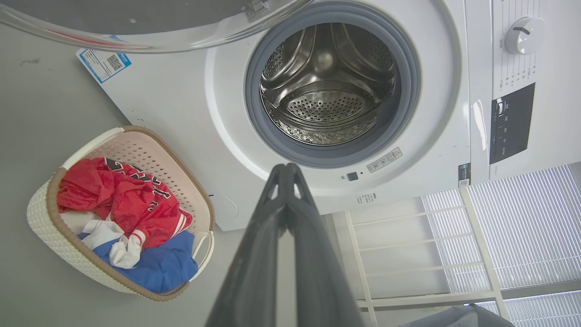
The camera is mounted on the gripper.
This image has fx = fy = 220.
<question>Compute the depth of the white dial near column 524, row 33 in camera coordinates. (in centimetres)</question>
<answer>The depth is 33.7 cm.</answer>
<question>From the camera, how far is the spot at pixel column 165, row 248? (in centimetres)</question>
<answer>Approximately 43.9 cm.</answer>
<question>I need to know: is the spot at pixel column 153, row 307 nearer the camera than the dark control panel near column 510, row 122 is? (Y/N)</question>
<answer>N</answer>
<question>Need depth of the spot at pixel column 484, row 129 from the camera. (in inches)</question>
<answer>That's 17.2 in.</answer>
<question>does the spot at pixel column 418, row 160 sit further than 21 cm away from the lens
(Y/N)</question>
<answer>Y</answer>
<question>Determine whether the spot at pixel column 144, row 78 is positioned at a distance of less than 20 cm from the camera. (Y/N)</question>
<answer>N</answer>
